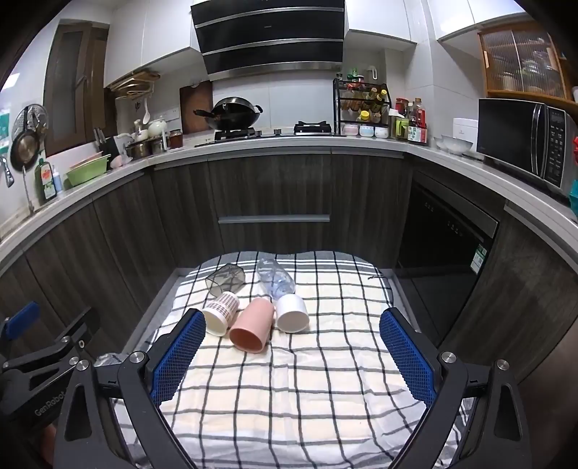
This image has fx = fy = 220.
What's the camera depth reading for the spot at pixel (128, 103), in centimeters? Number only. 114.7
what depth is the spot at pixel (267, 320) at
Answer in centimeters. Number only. 44.0
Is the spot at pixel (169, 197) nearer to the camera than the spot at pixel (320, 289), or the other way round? spot at pixel (320, 289)
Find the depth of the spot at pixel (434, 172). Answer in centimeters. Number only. 72.7
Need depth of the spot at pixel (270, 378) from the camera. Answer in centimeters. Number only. 36.8
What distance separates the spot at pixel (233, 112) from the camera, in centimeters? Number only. 100.9
